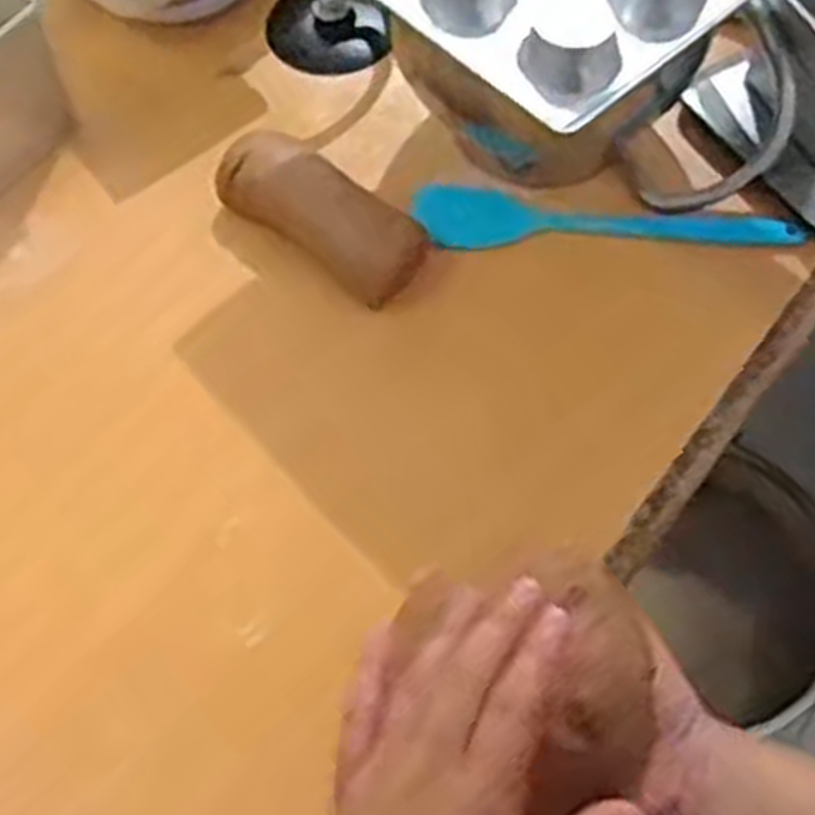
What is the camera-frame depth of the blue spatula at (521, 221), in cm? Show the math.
Edges: (410, 211), (804, 244)
Actual size parallel to the image plane ≈ 27.7 cm
Size in pixels = sqrt((804 - 410)^2 + (244 - 211)^2) = 395 px
Focal length ≈ 1230 px
Depth = focal length * actual size / size in pixels = 1230 * 27.7 / 395 = 86.3 cm
